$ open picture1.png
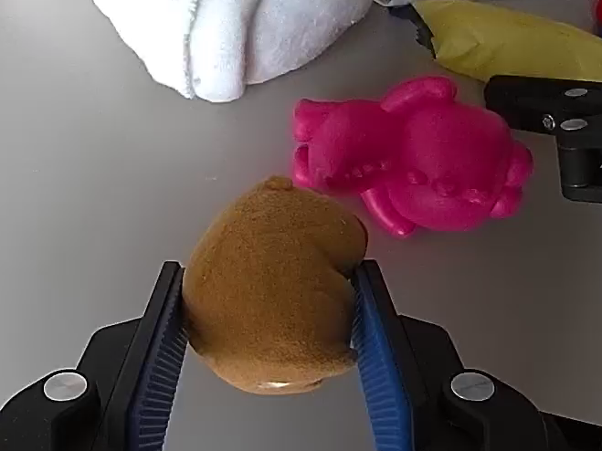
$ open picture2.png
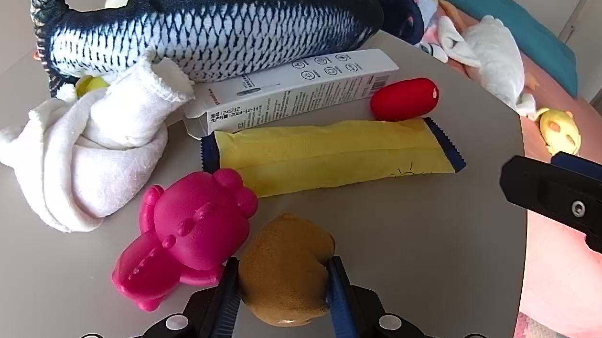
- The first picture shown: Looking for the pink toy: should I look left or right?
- Right
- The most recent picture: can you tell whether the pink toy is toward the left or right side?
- Left
